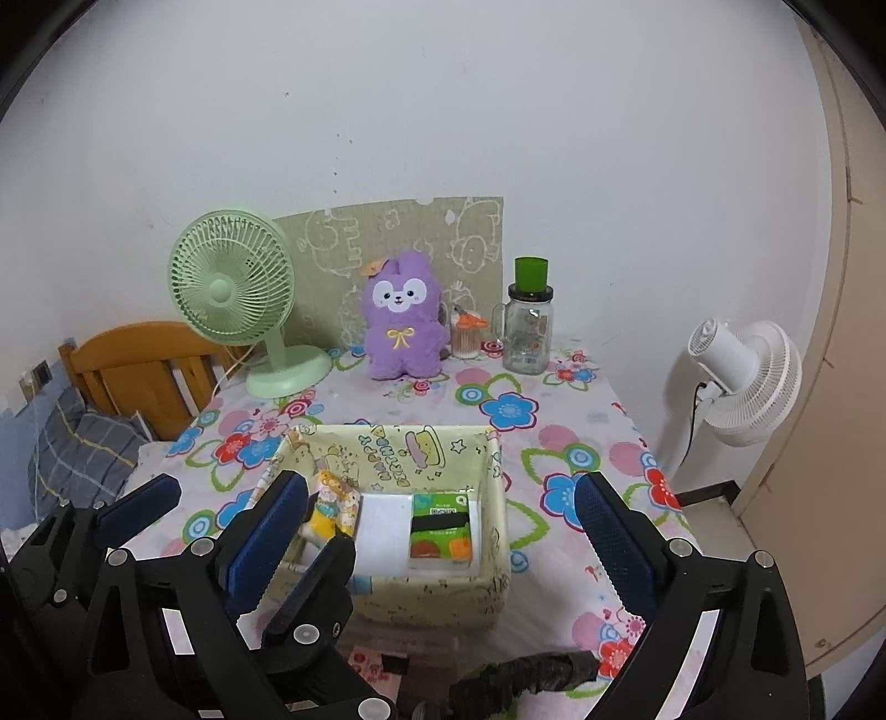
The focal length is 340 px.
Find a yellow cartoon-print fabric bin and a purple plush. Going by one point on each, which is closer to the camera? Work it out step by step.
Yellow cartoon-print fabric bin: pixel (376, 458), depth ≈ 31.0 cm
Purple plush: pixel (407, 338), depth ≈ 53.1 cm
Comparison: 31.0 < 53.1
Closer: yellow cartoon-print fabric bin
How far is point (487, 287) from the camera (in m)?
0.62
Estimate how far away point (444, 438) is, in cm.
29.7
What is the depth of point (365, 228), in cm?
56.5
